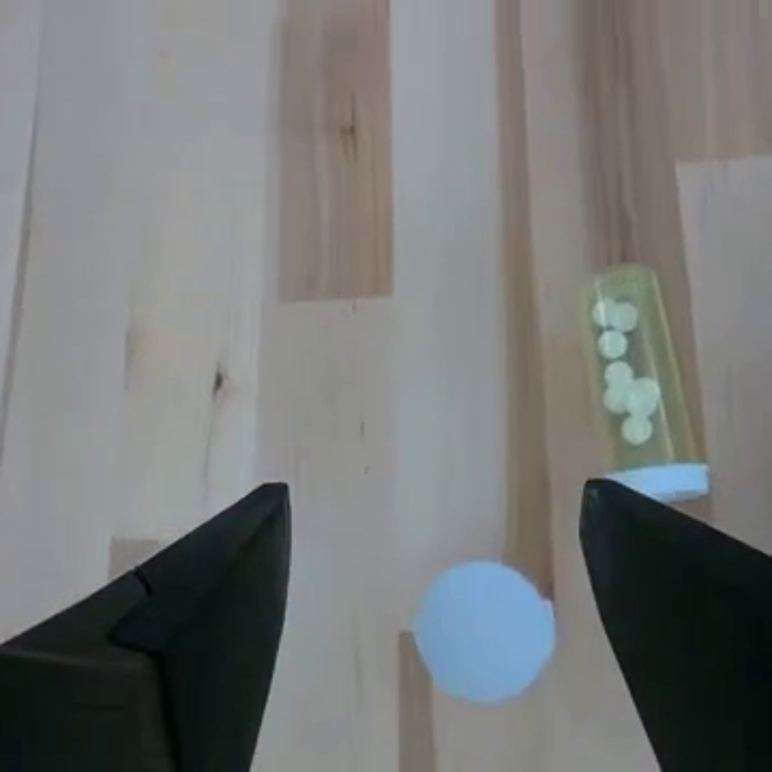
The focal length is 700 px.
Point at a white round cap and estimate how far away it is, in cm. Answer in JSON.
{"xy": [485, 618], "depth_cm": 13.3}
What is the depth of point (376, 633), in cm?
19.6
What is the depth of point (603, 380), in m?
0.198
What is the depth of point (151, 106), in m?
0.248
